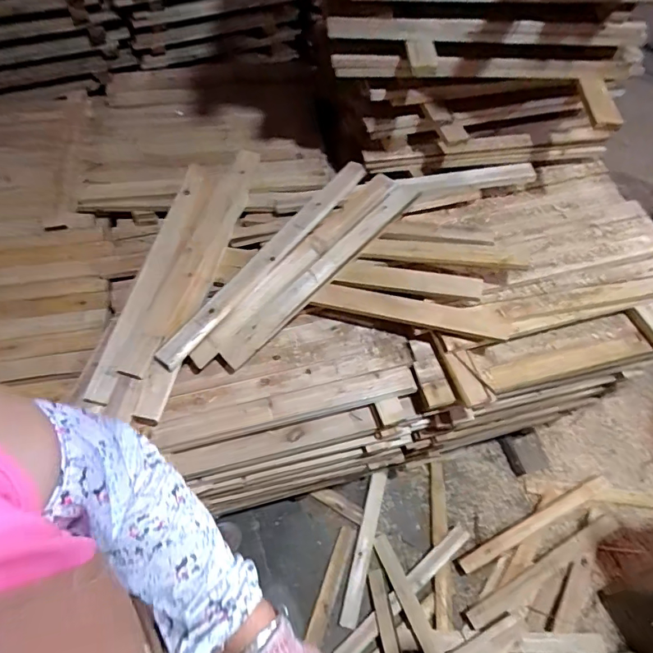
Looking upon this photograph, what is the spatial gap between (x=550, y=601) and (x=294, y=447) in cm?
83.5

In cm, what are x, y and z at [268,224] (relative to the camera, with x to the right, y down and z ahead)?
(-11.1, -19.6, 86.5)

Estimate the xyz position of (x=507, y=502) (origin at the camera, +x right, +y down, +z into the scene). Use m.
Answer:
(0.510, 0.498, 1.265)

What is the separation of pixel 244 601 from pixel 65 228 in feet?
2.56

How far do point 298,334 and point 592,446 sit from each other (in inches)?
41.04

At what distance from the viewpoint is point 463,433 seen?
3.108 feet

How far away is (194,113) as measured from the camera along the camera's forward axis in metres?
0.98

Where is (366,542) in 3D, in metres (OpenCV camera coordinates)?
(0.106, 0.573, 1.187)

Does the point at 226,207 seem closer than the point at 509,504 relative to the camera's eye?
Yes

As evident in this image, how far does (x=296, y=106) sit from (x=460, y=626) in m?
1.26

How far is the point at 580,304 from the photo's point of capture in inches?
29.75

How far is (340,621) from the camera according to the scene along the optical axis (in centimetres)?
110.4

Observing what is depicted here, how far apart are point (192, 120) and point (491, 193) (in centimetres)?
64.3

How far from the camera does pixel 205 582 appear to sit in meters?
0.37

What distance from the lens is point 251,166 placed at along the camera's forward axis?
91.5cm

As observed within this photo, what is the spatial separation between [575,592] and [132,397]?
115.5 centimetres

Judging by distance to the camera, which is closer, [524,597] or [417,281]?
[417,281]

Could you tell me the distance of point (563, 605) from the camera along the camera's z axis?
110.0cm

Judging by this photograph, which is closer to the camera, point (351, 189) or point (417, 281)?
point (417, 281)

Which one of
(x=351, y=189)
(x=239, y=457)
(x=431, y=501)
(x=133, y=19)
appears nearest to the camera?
(x=239, y=457)

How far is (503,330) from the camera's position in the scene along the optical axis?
2.431 feet

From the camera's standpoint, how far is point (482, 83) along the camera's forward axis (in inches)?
31.05

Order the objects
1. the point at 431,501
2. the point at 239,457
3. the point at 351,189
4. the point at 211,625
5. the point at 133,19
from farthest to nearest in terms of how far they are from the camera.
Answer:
the point at 431,501 → the point at 133,19 → the point at 351,189 → the point at 239,457 → the point at 211,625
